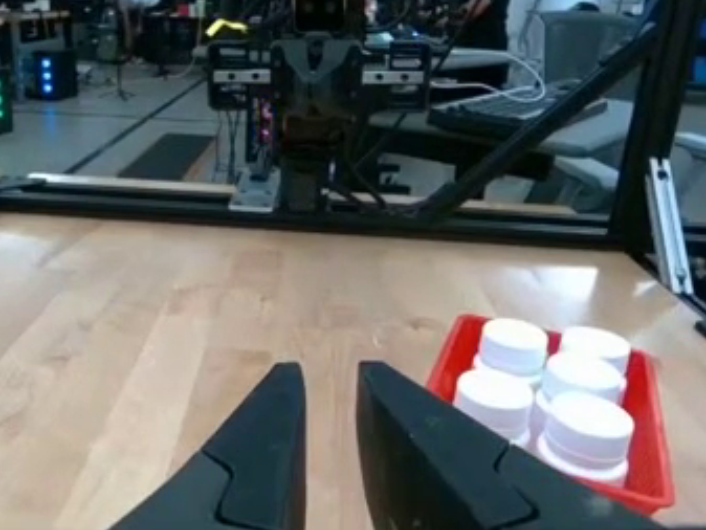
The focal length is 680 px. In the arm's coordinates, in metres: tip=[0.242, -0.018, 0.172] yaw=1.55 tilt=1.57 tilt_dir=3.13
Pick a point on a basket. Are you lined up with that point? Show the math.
Basket: pixel (650, 478)
Where the gripper would land if lowered straight down: below the image
Offset right in the image ≈ 0.160 m
Offset up in the image ≈ 0.141 m
Image right, in the arm's axes = (cos(yaw), sin(yaw)) = (cos(1.55), sin(1.55)) = (0.021, 1.000)
Image up, in the arm's axes = (-sin(yaw), cos(yaw)) = (-1.000, 0.021)
Move = offset right × image right + offset up × image up = 0.160 × (0.021, 1.000) + 0.141 × (-1.000, 0.021) = (-0.138, 0.163) m
Target = tip + move = (0.242, -0.018) + (-0.138, 0.163) = (0.104, 0.145) m
Length of the move = √((-0.138)² + 0.163²) = 0.214 m
Lined up (within 0.02 m)? 0.214 ≥ 0.02, so no
